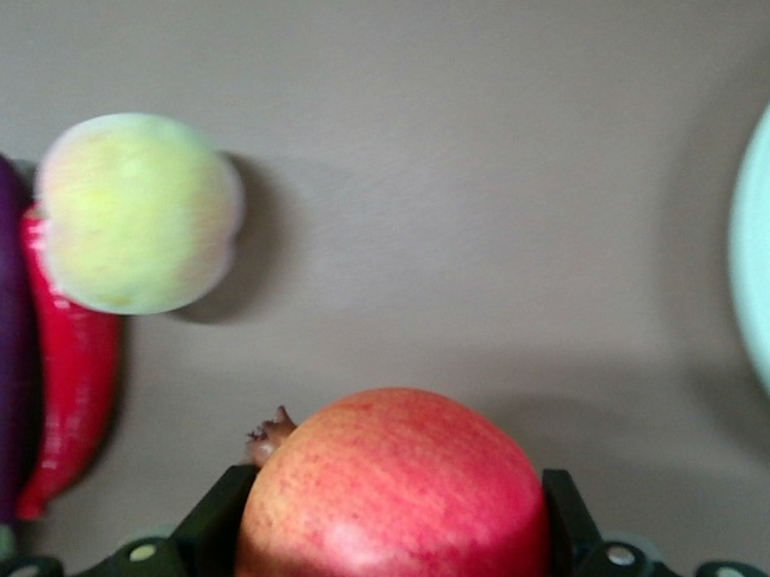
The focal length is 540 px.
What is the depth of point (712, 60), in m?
0.24
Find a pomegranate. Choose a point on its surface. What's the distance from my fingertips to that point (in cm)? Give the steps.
Where the fingertips would meet: at (403, 484), depth ≈ 16.4 cm
Pomegranate: at (397, 508), depth ≈ 11.2 cm
Forward = object depth - fingertip depth = 11.2 - 16.4 = -5.2 cm
Right of the fingertips ≈ 0.2 cm
Down from the fingertips ≈ -1.4 cm
Total distance = √(forward² + right² + down²) = √((-5.2)² + 0.2² + (-1.4)²) = 5.4 cm
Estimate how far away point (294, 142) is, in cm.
25.8
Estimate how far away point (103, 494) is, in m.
0.27
